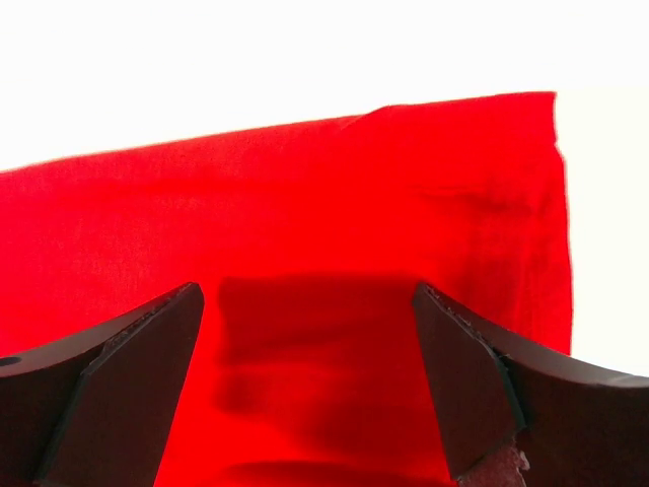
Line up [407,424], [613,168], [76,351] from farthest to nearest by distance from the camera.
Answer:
1. [407,424]
2. [613,168]
3. [76,351]

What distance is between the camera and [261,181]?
144mm

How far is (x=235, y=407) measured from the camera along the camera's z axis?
16.1 cm

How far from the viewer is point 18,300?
0.168 metres

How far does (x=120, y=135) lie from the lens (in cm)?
15.9

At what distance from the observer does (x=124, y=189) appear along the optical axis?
15.4 centimetres

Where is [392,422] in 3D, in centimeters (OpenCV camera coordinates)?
(2.6, 6.6, 15.1)

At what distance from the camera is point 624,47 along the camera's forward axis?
0.123 meters

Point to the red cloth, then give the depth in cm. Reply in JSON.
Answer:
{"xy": [304, 233], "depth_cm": 14.5}

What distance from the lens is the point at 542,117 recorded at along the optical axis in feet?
0.424

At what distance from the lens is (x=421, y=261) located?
0.467ft

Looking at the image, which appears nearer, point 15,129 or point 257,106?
point 257,106

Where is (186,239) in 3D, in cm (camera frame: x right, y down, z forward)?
(-5.4, -0.4, 15.4)

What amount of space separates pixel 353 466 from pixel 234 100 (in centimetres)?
14.9

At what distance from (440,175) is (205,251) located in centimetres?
9.1

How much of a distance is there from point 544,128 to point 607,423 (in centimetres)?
10.6

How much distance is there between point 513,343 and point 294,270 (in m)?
0.080
